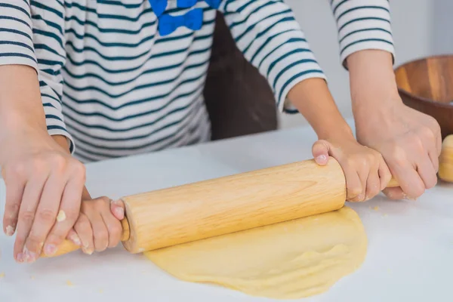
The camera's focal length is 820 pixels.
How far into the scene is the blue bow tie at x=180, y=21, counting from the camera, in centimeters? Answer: The depth is 115.2 cm.
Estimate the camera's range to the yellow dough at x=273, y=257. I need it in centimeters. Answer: About 89.5 cm from the camera.
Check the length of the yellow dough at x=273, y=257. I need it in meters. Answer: Roughly 0.234 m.
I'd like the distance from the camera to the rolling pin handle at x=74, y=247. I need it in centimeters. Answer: Estimated at 87.0 cm.
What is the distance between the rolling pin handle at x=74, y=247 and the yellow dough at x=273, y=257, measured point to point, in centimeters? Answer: Roughly 21.6 cm in a straight line.
